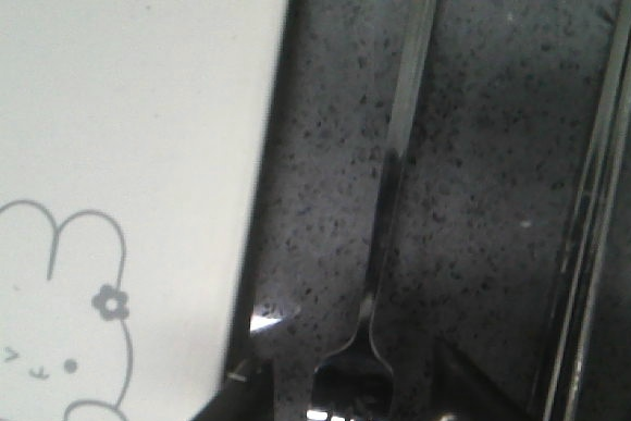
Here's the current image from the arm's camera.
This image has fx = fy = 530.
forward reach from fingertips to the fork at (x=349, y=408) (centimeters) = 3.8
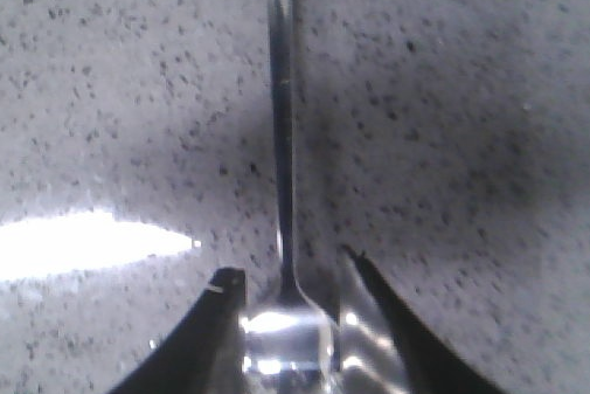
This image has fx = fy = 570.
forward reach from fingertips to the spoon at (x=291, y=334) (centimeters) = 4.6
